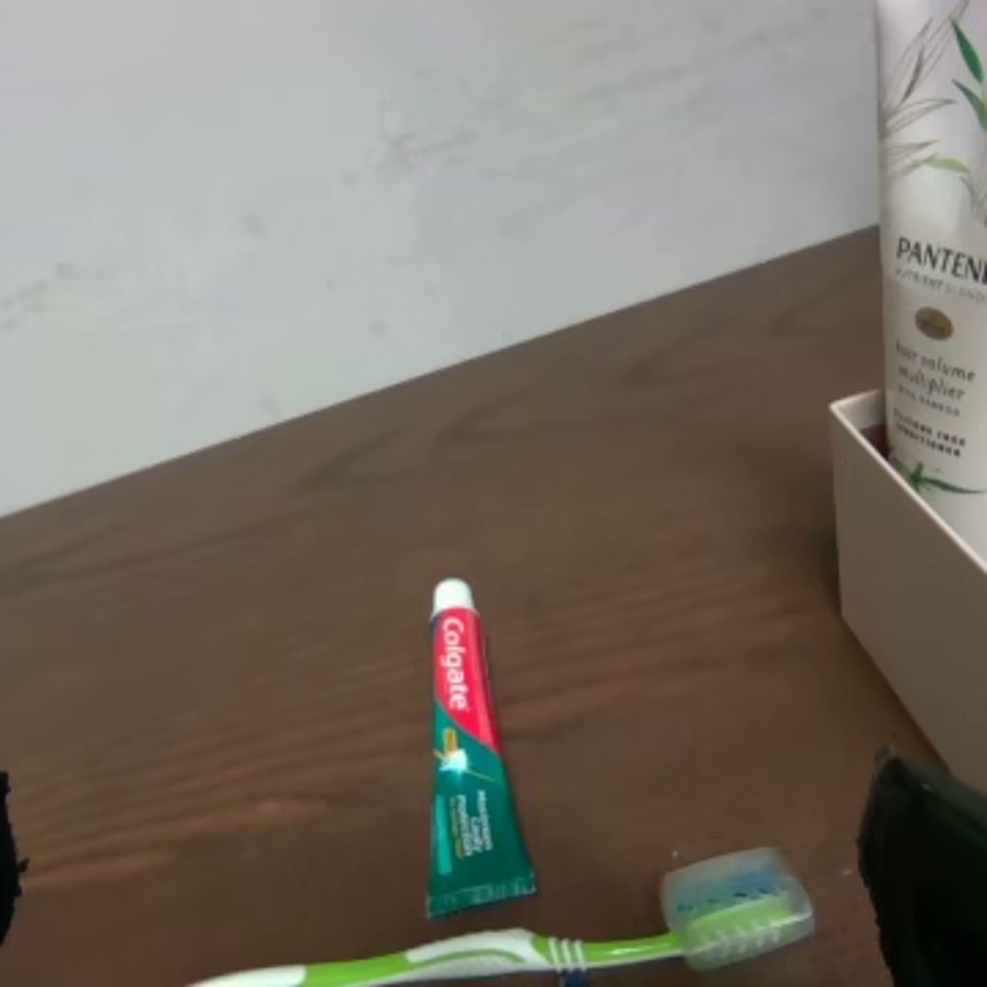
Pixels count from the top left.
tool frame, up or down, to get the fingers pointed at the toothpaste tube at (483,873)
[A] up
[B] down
[B] down
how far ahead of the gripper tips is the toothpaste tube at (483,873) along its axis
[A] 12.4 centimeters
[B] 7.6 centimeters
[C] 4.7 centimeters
[A] 12.4 centimeters
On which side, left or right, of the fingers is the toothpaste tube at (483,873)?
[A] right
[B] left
[A] right
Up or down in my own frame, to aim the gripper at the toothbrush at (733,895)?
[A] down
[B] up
[A] down
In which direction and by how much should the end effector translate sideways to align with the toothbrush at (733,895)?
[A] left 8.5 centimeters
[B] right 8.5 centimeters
[B] right 8.5 centimeters
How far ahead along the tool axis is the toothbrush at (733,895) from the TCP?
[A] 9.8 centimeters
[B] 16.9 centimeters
[A] 9.8 centimeters
